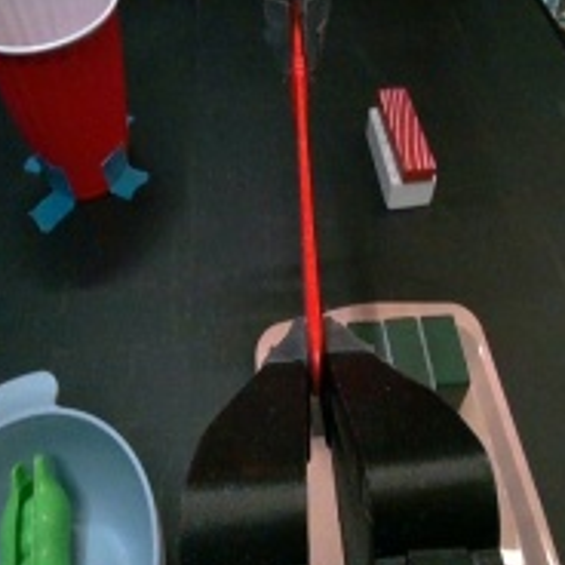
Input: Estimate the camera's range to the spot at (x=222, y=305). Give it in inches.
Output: Roughly 12.8in from the viewpoint.
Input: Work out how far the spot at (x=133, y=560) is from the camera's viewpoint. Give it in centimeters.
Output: Close to 24.0cm.
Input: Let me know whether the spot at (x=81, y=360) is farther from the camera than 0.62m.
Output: No.
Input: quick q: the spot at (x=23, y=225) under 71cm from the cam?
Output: Yes.
